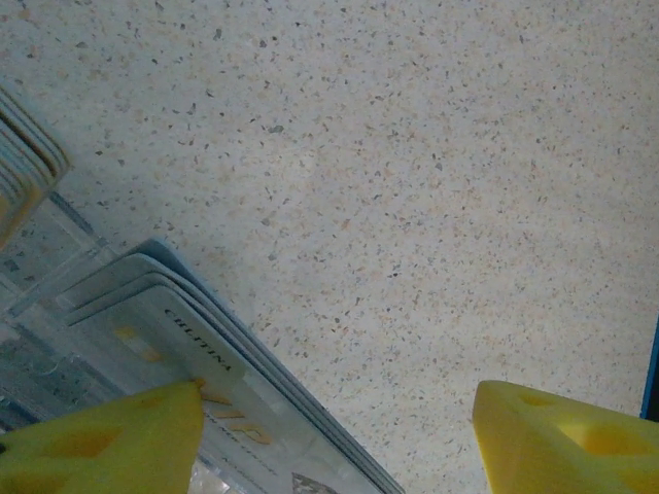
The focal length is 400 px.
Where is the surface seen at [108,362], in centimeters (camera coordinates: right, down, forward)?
(-5.5, 2.8, 9.9)

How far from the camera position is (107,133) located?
0.160m

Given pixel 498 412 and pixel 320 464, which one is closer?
pixel 498 412

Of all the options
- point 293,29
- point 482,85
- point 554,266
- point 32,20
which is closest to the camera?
point 32,20

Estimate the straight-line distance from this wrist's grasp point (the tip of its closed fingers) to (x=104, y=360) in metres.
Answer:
0.058

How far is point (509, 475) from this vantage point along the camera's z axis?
0.076m

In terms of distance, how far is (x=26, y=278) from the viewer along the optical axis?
0.153m

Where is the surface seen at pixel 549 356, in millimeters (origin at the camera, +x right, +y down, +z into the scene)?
(168, 81, 308)

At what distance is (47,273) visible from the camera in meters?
0.156

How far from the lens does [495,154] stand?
0.260 metres

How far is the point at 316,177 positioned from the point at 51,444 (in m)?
0.159

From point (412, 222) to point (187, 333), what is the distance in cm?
17.4

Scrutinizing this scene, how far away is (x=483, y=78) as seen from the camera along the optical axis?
0.815 ft

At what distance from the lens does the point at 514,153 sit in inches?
10.54

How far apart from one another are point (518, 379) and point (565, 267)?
0.305ft

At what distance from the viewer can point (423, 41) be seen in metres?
0.225

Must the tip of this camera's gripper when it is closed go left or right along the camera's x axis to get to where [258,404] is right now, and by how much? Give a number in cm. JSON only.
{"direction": "left", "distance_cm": 1.8}

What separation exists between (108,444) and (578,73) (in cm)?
35.1

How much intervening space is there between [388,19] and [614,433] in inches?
8.39

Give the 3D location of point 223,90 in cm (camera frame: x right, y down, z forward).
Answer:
(-4.8, -7.2, 17.9)

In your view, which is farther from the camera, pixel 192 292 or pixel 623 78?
pixel 623 78

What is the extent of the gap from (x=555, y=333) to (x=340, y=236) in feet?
0.677

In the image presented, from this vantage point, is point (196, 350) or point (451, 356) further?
point (451, 356)

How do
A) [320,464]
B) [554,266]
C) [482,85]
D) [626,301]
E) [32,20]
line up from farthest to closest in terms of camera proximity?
[626,301]
[554,266]
[482,85]
[32,20]
[320,464]

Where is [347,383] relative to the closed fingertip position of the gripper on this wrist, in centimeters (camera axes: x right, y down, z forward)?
(0.8, 3.9, 13.2)

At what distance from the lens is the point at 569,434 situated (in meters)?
0.070

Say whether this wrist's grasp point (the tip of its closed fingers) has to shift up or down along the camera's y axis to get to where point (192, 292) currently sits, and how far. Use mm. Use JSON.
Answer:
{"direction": "up", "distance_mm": 27}
